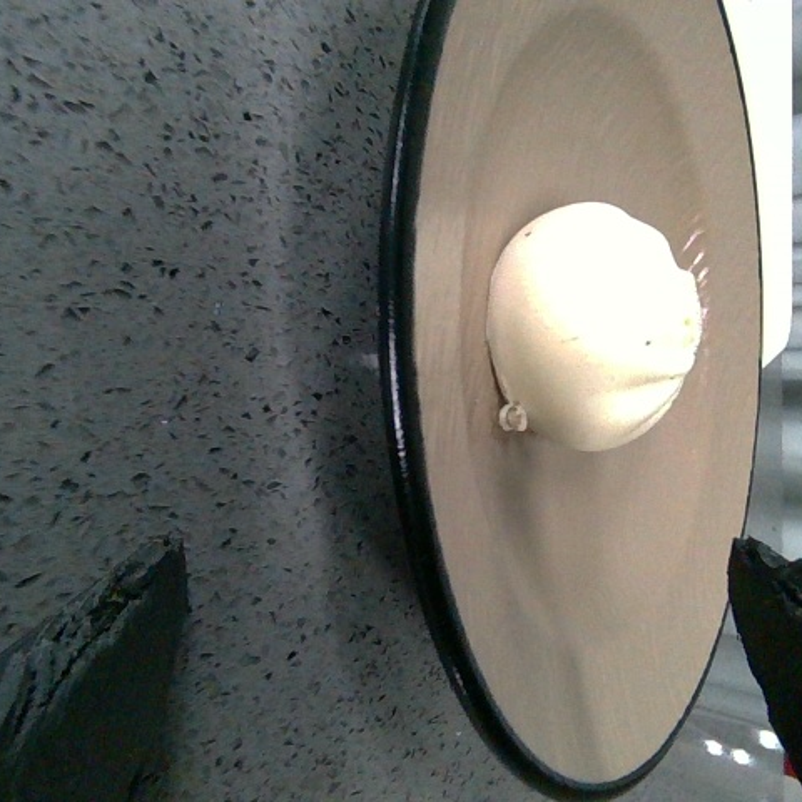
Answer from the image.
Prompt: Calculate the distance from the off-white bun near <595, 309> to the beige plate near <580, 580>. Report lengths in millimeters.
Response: Around 84 millimeters, point to point.

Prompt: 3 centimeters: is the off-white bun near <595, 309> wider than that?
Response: Yes.

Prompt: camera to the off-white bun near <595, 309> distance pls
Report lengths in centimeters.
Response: It's roughly 13.7 centimeters from the lens.

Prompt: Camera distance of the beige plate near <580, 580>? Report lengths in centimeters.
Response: That's 18.4 centimeters.

